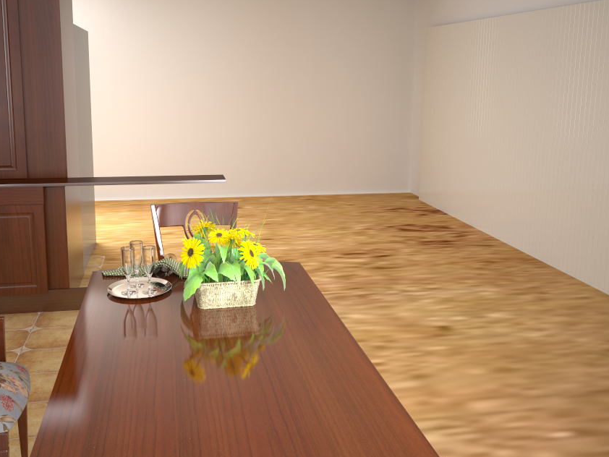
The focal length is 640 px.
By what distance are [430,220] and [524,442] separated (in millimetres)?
3898

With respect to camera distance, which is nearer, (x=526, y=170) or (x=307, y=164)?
(x=526, y=170)

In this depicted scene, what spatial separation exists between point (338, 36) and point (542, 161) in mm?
3175

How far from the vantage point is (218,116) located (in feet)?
23.7

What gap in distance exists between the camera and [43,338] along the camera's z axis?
3491 millimetres

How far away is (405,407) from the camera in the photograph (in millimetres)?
2907

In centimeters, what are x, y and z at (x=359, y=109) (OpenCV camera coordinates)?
(65, -142, 756)

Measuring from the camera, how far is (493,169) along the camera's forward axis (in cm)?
578

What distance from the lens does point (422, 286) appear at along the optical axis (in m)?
4.49

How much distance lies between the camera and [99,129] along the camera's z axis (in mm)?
6972

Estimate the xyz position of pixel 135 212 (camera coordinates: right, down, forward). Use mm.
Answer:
(-1744, -160, 6547)

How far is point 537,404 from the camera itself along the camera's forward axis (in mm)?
2964

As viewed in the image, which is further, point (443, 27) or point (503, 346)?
point (443, 27)

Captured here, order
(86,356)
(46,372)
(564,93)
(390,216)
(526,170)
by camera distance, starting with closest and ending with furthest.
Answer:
(86,356), (46,372), (564,93), (526,170), (390,216)

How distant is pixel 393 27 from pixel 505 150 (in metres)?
2.59

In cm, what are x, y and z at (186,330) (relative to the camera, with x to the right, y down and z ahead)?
(-32, 27, 174)

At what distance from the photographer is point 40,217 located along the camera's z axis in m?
3.66

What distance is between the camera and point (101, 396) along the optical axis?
1387 mm

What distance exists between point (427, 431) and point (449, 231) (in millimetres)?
3492

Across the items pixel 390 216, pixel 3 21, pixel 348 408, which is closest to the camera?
pixel 348 408

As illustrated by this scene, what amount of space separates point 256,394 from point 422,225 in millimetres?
4978

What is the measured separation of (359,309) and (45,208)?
200 centimetres

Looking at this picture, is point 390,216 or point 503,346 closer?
point 503,346
